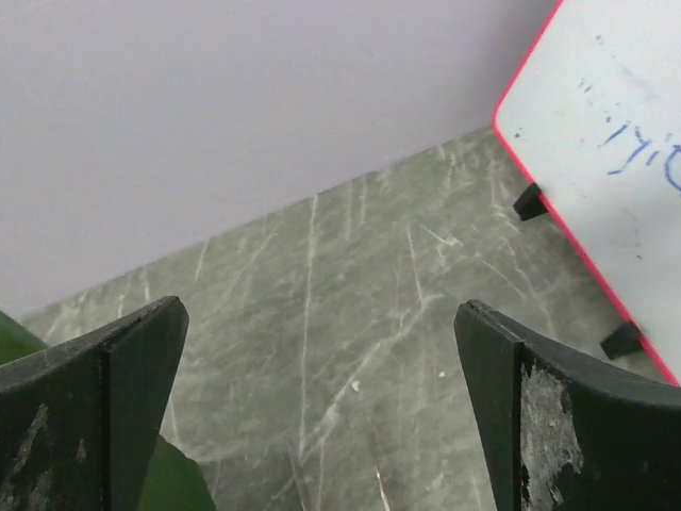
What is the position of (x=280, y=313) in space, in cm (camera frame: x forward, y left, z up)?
(48.6, 6.4, -6.1)

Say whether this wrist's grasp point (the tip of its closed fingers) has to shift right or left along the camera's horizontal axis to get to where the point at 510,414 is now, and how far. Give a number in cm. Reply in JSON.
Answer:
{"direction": "right", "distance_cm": 4.5}

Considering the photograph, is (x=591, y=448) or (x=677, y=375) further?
(x=677, y=375)

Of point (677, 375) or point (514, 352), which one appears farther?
point (677, 375)

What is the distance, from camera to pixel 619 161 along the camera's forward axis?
14.26 inches

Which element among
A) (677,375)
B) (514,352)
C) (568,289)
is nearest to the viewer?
(514,352)

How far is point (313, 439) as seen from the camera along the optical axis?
0.40 metres

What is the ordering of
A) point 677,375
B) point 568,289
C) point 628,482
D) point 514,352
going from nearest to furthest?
point 628,482 → point 514,352 → point 677,375 → point 568,289

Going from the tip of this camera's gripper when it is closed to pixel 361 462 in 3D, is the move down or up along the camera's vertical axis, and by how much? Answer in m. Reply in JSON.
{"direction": "down", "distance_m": 0.150}

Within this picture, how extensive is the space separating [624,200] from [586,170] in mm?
46

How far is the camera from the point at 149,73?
1.425 ft

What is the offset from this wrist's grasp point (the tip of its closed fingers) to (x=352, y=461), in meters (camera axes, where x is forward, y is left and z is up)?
(0.229, -0.017, -0.151)

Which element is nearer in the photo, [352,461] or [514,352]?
[514,352]

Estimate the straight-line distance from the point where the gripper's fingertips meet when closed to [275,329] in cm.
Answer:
33.8

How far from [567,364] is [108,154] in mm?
506

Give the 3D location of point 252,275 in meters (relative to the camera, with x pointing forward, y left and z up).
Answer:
(0.528, 0.101, -0.023)

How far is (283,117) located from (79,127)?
205 mm

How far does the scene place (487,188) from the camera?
496 mm

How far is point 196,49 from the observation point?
1.402 ft

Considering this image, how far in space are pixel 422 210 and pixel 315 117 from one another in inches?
6.11

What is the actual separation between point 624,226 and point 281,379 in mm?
322

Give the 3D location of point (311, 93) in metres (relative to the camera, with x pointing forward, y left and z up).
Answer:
(0.483, 0.031, 0.170)

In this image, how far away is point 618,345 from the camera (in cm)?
34.2

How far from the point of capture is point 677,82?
32.3 cm

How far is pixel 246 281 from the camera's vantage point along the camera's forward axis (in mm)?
525

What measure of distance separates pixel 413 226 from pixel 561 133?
166mm

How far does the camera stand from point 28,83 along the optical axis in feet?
1.36
